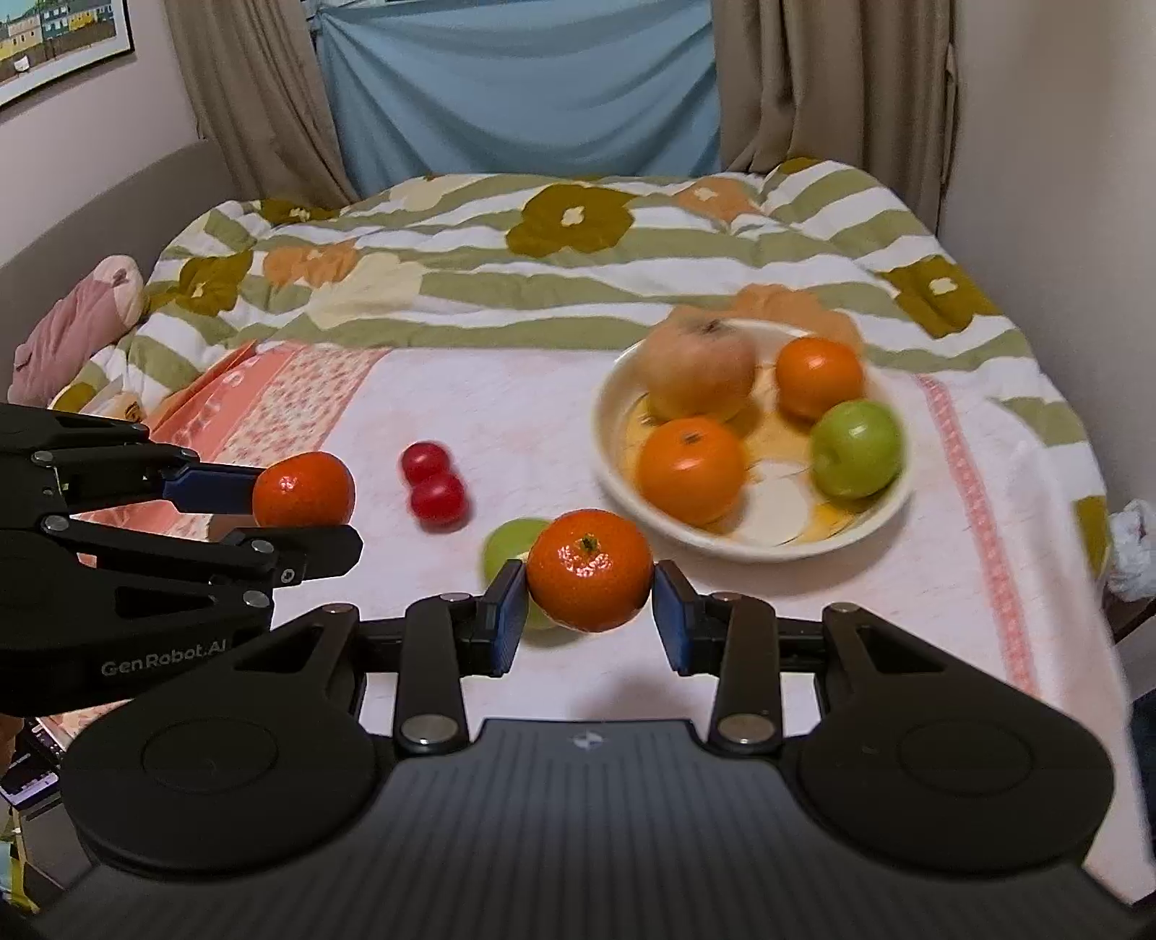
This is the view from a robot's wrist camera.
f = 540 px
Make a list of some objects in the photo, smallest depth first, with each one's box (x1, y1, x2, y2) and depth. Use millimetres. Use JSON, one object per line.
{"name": "orange fruit", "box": [526, 509, 653, 633], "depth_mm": 129}
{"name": "orange fruit", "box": [252, 452, 355, 527], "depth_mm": 163}
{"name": "green apple", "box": [482, 518, 555, 630], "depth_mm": 238}
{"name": "white tablecloth", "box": [277, 349, 1156, 900], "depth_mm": 242}
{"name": "green apple", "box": [811, 399, 903, 499], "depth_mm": 254}
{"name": "orange fruit", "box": [636, 416, 747, 526], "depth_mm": 257}
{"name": "orange fruit", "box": [775, 336, 865, 421], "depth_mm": 299}
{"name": "white plate", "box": [592, 320, 912, 562], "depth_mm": 342}
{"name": "striped floral blanket", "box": [53, 158, 1106, 572], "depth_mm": 791}
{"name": "beige curtain", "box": [713, 0, 954, 231], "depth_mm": 948}
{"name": "beige curtain", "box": [165, 0, 357, 209], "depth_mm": 1037}
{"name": "blue curtain", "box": [316, 0, 720, 195], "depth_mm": 1250}

